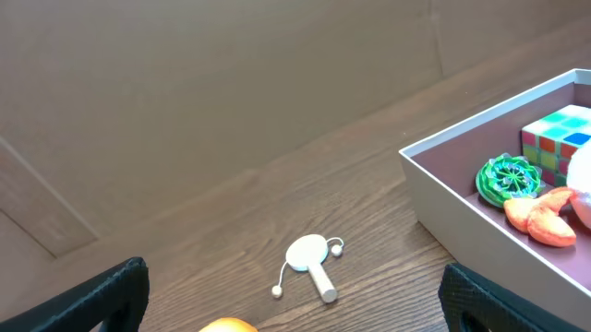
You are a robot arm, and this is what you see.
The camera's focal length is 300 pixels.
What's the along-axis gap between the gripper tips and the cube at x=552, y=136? approx. 18.9 centimetres
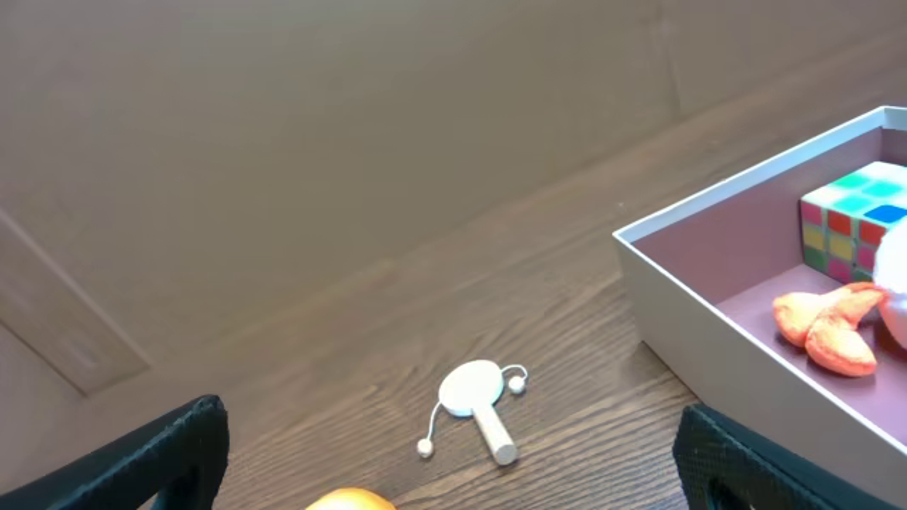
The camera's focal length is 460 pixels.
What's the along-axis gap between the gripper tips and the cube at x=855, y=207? approx. 18.9 centimetres
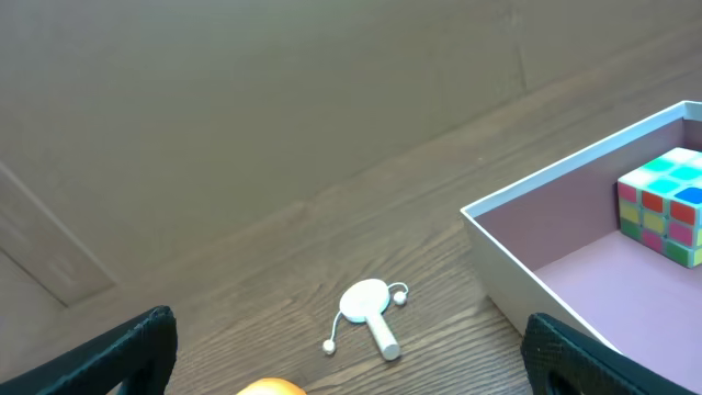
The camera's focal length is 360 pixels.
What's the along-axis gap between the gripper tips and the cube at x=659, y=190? approx. 15.4 centimetres
